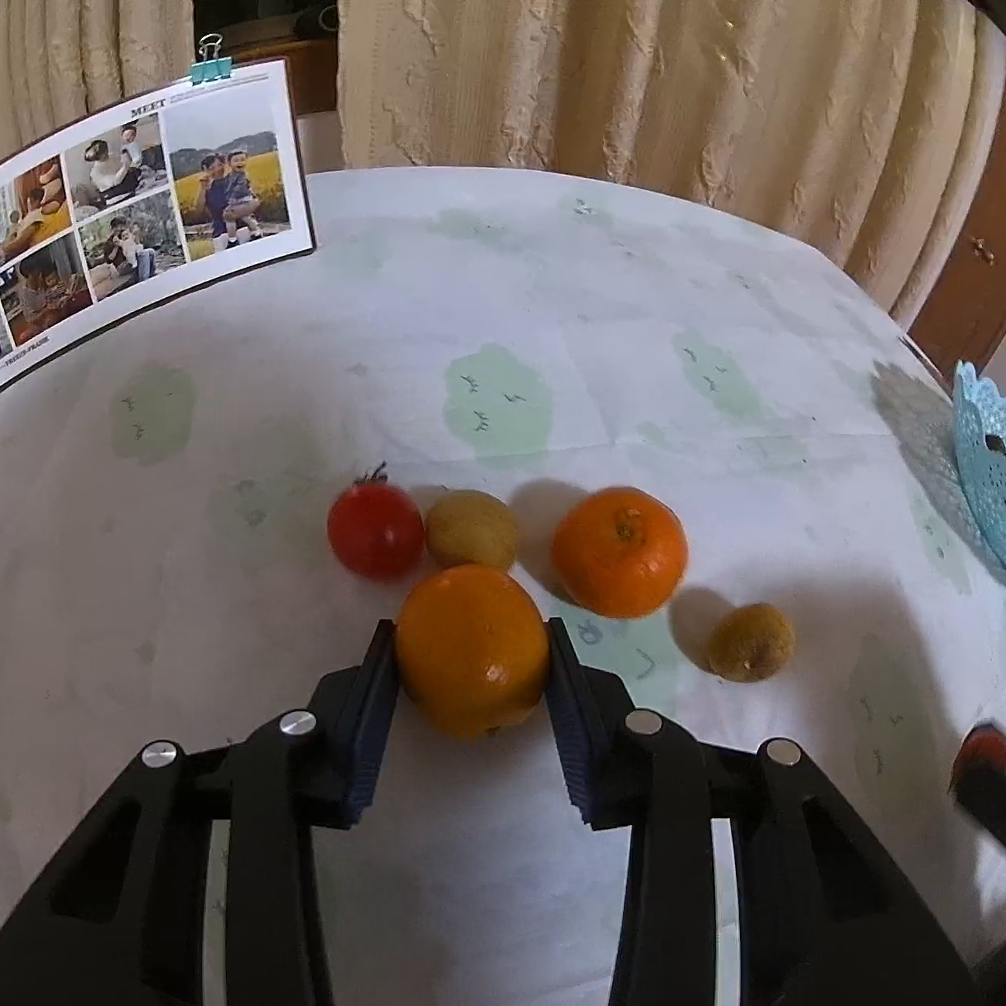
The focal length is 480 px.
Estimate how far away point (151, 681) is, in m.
0.11
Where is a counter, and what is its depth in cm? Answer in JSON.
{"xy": [630, 309], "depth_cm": 24.5}
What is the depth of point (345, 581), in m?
0.14
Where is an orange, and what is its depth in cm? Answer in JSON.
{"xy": [470, 648], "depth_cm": 9.8}
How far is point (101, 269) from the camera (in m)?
0.19
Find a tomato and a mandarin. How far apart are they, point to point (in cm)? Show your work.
Tomato: pixel (374, 528), depth ≈ 12.5 cm
Mandarin: pixel (619, 549), depth ≈ 11.9 cm
Gap across the image ≈ 6.4 cm
Depth gap = 12.5 - 11.9 = 0.6 cm
Total distance = √(gap across the image² + depth gap²) = √(6.4² + 0.6²) = 6.4 cm
